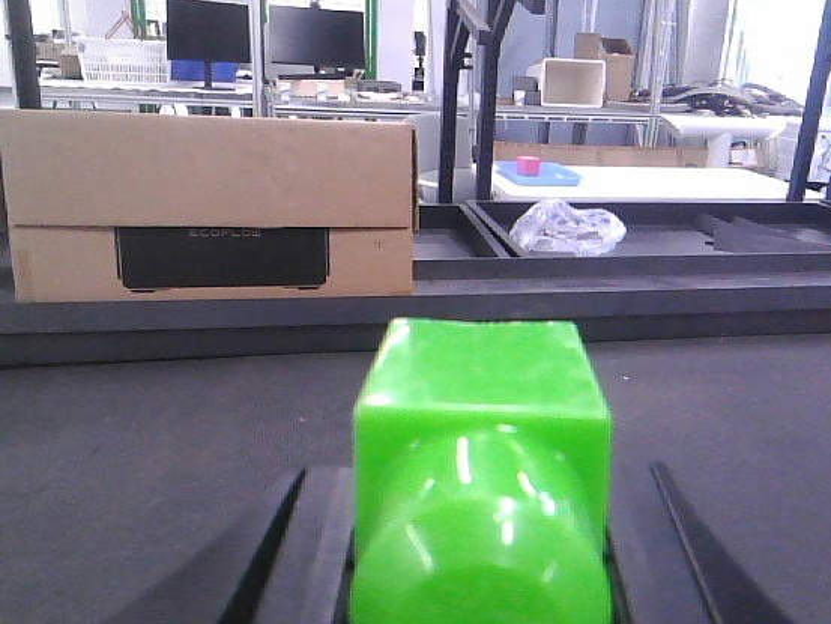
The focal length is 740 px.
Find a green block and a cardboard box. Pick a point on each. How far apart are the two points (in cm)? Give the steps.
Green block: at (483, 597), depth ≈ 7.8 cm
Cardboard box: at (166, 208), depth ≈ 84.0 cm
Gap in the image plane ≈ 36.3 cm
Depth gap = 84.0 - 7.8 = 76.2 cm
Distance = √(gap in the image plane² + depth gap²) = √(36.3² + 76.2²) = 84.4 cm
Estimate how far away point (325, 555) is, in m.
0.090
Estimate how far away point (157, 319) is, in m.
0.849
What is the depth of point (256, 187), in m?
0.856
